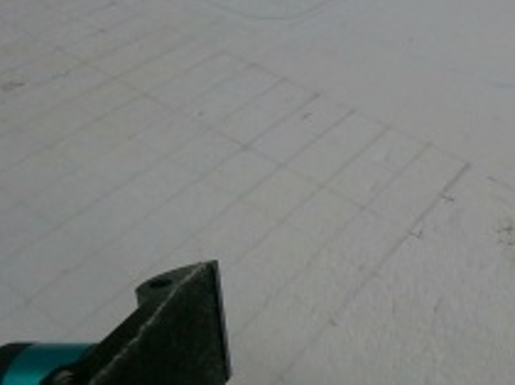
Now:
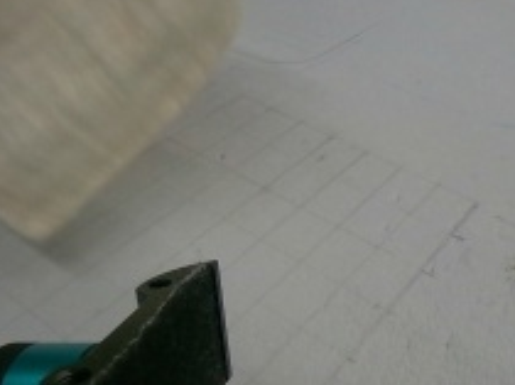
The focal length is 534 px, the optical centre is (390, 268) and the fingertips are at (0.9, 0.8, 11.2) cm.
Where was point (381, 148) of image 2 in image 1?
[369, 106]
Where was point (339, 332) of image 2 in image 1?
[321, 294]
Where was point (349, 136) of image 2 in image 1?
[335, 93]
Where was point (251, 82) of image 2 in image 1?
[232, 37]
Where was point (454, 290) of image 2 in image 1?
[444, 252]
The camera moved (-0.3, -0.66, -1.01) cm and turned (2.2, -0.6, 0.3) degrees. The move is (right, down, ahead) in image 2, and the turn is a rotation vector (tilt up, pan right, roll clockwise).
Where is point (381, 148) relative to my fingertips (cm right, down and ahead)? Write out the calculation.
Same point in image 1: (369, 106)
Lens distortion: small
With the camera's turn undone = (369, 106) rotated by (-2.2, 0.6, -0.3) degrees = (374, 128)
Disparity in y = 128 − 148 = -20 px
Pixels from centre = 128 − 268 = -140 px
Depth = (focal length × move down − pixels from centre × move ahead) ÷ disparity = (534 × (-0.66) − (-140) × (-1.01)) ÷ (-20) = (-352.44 − 141.4) ÷ (-20) = -493.84 ÷ (-20) = 24.7 cm
Right of the camera = (x − centre x) × depth ÷ focal length = (381 − 390) × 24.7 ÷ 534 = -0.4 cm
Down from the camera = (y − centre y) × depth ÷ focal length = (148 − 268) × 24.7 ÷ 534 = -5.6 cm
Offset = (right, down, depth) − fingertips = (-0.4, -5.6, 24.7) − (0.9, 0.8, 11.2) = (-1.3, -6.4, 13.5) cm
Between the fingers? no
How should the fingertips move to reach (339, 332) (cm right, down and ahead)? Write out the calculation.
Same point in image 1: (321, 294)
Lens distortion: small
With the camera's turn undone = (321, 294) rotated by (-2.2, 0.6, -0.3) degrees = (327, 315)
Disparity in y = 315 − 332 = -17 px
Pixels from centre = 315 − 268 = 47 px
Depth = (focal length × move down − pixels from centre × move ahead) ÷ disparity = (534 × (-0.66) − 47 × (-1.01)) ÷ (-17) = (-352.44 − (-47.47)) ÷ (-17) = -304.97 ÷ (-17) = 17.9 cm
Right of the camera = (x − centre x) × depth ÷ focal length = (339 − 390) × 17.9 ÷ 534 = -1.7 cm
Down from the camera = (y − centre y) × depth ÷ focal length = (332 − 268) × 17.9 ÷ 534 = 2.1 cm
Offset = (right, down, depth) − fingertips = (-1.7, 2.1, 17.9) − (0.9, 0.8, 11.2) = (-2.6, 1.3, 6.7) cm
Between the fingers? no
